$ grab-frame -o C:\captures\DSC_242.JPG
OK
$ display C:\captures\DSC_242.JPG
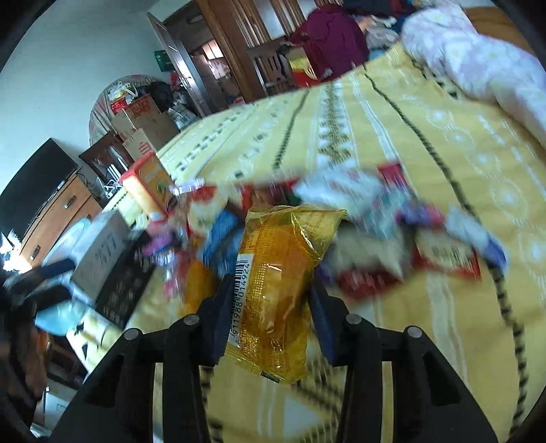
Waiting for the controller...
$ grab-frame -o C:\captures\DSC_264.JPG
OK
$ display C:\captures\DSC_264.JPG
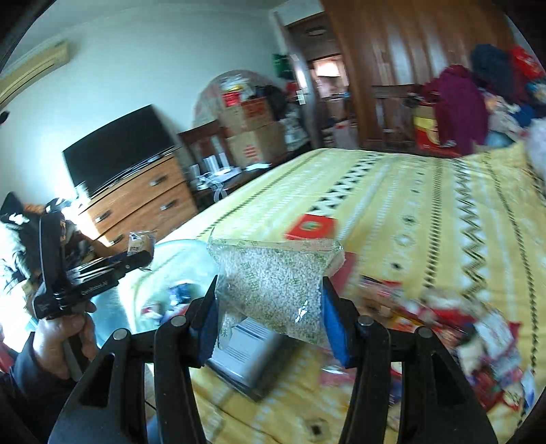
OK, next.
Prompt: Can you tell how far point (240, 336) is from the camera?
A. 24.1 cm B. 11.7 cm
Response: A.

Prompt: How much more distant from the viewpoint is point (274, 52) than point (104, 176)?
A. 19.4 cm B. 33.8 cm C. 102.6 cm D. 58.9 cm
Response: C.

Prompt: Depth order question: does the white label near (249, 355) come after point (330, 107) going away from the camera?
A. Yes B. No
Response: B.

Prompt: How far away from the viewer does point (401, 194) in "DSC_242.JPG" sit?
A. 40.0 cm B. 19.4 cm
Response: B.

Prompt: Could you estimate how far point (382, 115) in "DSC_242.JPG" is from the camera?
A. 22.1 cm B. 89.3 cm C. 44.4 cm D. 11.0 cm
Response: C.

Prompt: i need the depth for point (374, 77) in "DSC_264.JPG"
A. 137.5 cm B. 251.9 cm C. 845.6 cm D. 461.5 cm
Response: A.

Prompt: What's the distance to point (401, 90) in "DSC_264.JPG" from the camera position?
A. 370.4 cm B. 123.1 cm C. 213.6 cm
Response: B.

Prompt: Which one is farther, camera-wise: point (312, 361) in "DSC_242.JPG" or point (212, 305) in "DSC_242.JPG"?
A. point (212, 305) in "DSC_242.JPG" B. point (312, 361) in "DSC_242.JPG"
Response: B.

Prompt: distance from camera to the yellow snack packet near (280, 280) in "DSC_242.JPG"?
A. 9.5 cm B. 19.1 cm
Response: A.

